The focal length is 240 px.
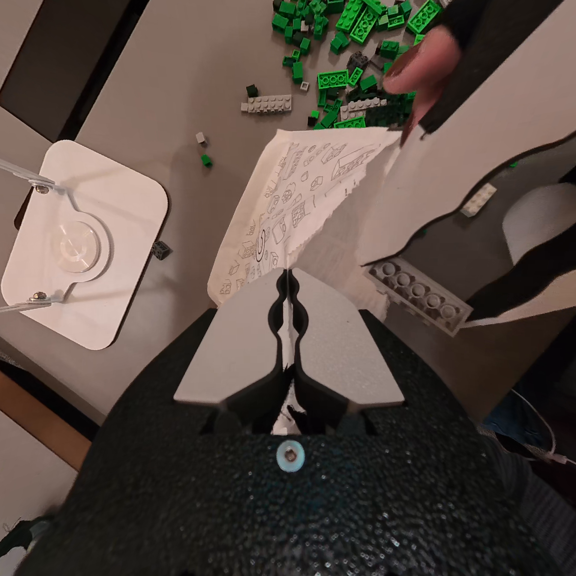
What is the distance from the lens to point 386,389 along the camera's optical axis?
6.7 centimetres

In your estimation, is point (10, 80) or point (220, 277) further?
point (10, 80)

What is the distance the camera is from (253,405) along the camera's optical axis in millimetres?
69

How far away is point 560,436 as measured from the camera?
0.22 meters

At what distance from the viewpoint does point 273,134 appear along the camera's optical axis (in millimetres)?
271

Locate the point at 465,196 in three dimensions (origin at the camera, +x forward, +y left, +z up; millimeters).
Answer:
(76, -56, 29)

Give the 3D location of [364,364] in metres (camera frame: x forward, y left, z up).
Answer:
(0.074, -0.024, -0.023)

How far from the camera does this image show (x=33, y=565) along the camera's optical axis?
4.0 cm

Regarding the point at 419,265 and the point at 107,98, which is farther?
the point at 107,98

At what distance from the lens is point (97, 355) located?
0.31m

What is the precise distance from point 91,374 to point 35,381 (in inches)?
3.27

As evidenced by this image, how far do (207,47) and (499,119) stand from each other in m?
0.34

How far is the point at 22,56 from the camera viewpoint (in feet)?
0.96

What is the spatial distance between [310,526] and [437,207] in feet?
0.30

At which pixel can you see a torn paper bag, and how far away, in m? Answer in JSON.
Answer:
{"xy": [299, 199], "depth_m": 0.159}

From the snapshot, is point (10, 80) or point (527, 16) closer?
point (527, 16)

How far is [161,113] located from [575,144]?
44.1 centimetres

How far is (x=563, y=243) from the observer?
85 millimetres
